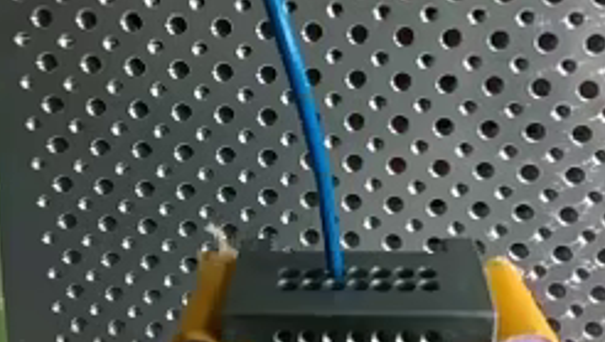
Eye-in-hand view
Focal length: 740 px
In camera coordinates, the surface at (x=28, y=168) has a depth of 367 mm.
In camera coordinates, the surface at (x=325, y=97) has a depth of 332 mm.
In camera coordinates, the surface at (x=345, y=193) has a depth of 348 mm.
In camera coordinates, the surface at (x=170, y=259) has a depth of 375 mm.
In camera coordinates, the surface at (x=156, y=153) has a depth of 354 mm.
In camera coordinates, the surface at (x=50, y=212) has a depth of 374 mm.
